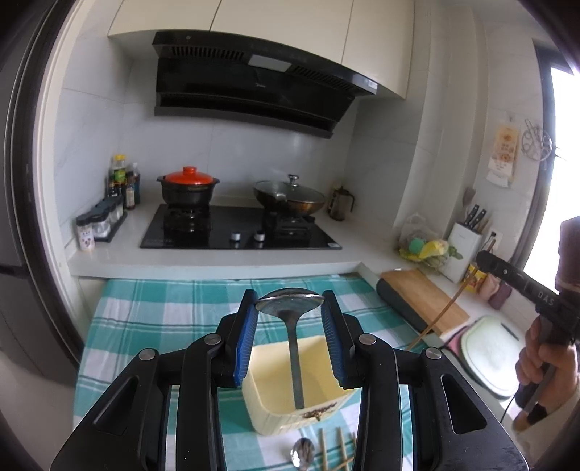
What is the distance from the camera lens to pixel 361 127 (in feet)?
3.692

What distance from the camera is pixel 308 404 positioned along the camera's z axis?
0.338 meters

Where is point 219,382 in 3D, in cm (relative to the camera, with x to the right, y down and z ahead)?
(-2.4, 4.9, 6.3)

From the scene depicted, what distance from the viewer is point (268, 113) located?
3.026 feet

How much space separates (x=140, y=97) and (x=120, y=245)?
726 mm

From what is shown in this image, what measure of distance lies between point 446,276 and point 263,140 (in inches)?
44.22

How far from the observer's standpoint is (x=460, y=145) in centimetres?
73.2

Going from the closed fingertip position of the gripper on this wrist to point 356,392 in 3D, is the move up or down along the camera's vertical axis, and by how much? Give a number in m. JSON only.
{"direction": "down", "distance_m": 0.293}

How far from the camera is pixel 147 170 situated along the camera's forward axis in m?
0.906

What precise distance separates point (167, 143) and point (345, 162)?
100.5 cm

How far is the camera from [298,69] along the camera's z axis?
2.295ft

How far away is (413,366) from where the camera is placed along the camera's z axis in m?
0.062

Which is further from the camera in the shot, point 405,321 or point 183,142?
point 183,142

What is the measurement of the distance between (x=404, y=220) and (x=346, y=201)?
36.2 cm

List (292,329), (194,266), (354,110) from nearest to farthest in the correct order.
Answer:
(292,329) → (194,266) → (354,110)

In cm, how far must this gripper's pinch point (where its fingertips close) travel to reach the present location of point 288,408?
34.7

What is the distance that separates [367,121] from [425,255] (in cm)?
78.0

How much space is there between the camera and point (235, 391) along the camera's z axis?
0.351 metres

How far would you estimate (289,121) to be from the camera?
38.35 inches

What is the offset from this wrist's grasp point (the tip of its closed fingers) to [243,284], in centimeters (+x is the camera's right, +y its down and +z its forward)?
(-13.5, 9.8, 52.6)

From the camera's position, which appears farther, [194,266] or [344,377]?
[194,266]

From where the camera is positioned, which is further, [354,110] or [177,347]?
[354,110]

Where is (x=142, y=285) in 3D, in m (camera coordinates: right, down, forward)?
(-0.417, 0.129, 0.534)

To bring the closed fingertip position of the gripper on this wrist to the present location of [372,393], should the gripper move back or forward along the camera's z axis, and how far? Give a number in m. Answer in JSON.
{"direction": "back", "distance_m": 0.082}

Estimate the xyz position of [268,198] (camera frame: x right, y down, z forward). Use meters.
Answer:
(-0.077, -0.160, 0.856)

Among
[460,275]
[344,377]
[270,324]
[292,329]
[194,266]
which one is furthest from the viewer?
[460,275]

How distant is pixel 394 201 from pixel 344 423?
90.9 centimetres
